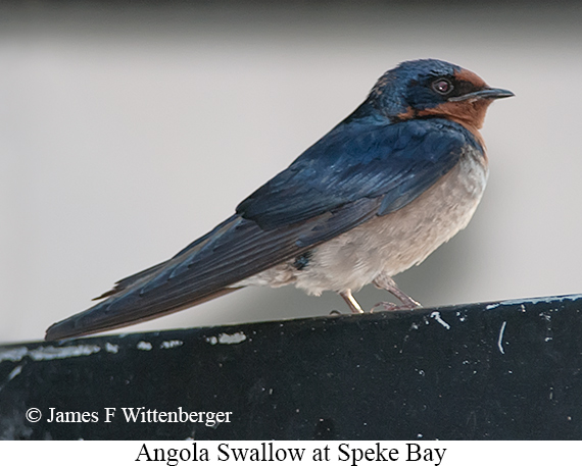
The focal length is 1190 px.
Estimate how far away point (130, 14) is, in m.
0.435
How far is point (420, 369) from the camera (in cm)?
27.2
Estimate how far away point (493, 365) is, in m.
0.268
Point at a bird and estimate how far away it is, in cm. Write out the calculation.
Position in the image: (335, 206)
Endpoints: (45, 337), (511, 96)
Apparent size = √((511 - 45)² + (337 - 96)²) = 525 px
Physical size ≈ 13.9 cm
Depth = focal length · physical size / apparent size = 1190 · 13.9 / 525 = 31.5 cm
